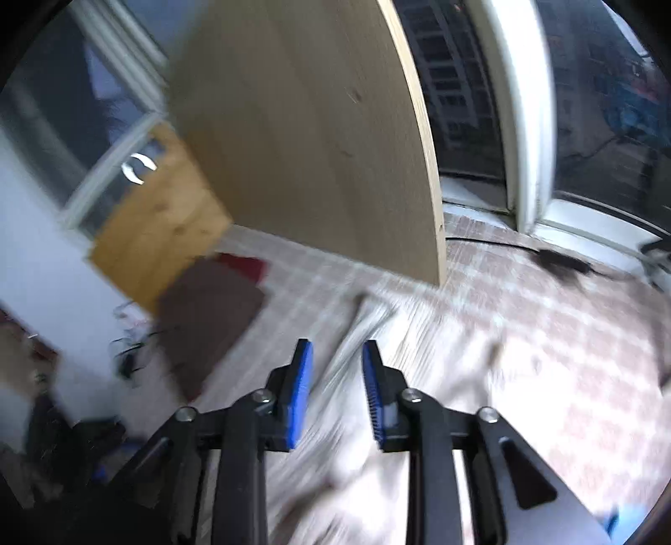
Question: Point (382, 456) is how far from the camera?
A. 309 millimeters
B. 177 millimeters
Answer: B

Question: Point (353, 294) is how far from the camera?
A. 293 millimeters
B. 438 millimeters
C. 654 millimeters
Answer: A

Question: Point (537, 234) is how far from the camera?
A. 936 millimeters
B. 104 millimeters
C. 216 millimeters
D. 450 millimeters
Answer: C

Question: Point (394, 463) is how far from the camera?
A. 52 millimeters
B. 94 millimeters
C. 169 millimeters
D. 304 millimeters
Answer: C

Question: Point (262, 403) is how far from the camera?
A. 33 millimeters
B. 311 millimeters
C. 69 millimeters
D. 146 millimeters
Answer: C

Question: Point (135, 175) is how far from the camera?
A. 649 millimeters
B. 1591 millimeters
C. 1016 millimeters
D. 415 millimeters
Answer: D

